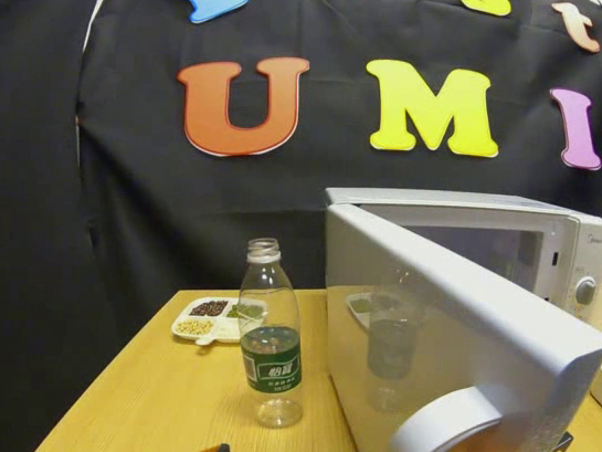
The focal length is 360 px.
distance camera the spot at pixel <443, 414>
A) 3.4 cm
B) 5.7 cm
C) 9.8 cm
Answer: C
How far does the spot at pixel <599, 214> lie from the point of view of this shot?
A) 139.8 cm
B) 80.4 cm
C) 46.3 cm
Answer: B
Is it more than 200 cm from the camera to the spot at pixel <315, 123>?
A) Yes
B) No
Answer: B
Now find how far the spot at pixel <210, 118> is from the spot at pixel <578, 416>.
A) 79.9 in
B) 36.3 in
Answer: B
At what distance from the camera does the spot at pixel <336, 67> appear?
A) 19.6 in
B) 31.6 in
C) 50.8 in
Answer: B
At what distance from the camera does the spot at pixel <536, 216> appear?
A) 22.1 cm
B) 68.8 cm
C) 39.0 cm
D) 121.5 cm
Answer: C
